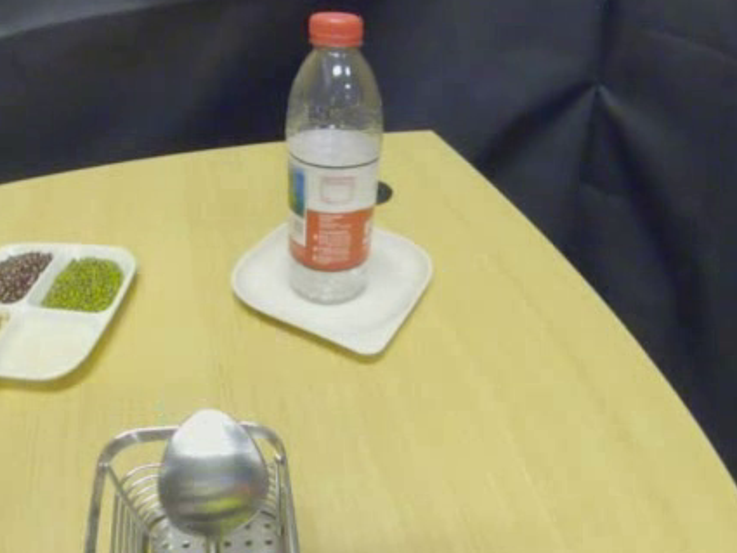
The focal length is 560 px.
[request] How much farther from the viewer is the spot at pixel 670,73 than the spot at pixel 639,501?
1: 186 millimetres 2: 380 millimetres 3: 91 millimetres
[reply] 2
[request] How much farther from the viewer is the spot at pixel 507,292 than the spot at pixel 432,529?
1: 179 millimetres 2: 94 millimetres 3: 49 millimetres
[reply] 1
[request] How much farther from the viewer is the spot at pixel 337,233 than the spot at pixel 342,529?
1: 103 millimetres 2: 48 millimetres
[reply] 1
